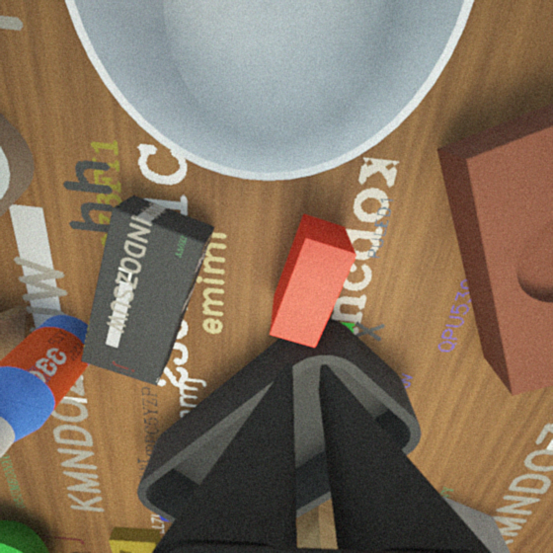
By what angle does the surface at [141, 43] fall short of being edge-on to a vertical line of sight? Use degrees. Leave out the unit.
3

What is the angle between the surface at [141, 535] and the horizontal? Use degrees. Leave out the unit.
90

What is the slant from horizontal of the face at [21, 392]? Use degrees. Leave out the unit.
66

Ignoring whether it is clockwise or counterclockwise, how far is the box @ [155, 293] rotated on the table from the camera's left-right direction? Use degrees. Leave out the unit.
68

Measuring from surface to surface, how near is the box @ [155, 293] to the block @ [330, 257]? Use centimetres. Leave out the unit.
4.9

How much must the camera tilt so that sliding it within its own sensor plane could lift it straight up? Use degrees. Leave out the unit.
64

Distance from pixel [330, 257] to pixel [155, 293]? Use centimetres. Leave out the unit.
10.5

